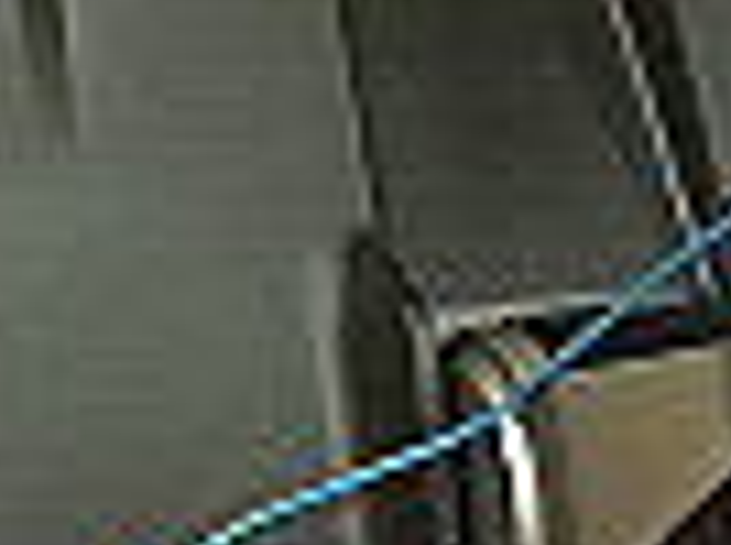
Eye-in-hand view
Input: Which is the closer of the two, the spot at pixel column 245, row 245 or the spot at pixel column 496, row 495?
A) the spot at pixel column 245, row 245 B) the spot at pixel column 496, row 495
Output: B)
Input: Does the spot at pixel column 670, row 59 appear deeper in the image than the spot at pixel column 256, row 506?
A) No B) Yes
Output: B)
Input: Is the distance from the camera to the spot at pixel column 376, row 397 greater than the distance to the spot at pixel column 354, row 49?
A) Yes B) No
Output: B)
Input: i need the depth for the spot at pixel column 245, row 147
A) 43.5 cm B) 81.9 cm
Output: A)
